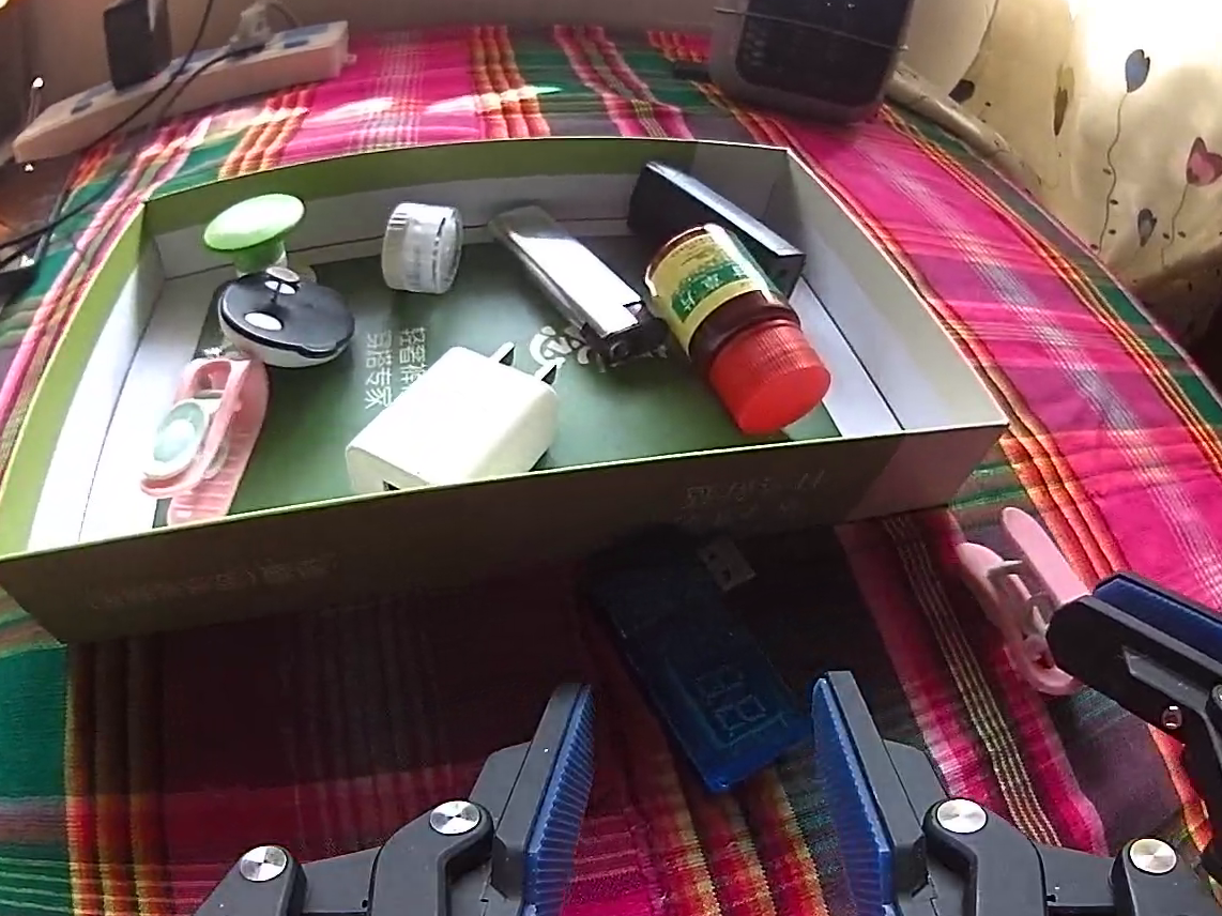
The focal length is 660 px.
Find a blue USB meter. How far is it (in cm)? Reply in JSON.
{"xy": [702, 661], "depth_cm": 12.4}
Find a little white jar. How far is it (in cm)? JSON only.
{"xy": [424, 247], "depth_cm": 16.8}
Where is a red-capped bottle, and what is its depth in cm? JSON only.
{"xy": [742, 318], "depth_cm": 16.3}
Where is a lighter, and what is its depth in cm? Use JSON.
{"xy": [565, 277], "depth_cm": 18.6}
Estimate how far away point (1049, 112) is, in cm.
46.7
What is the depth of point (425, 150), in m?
0.180
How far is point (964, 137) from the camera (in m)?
0.439
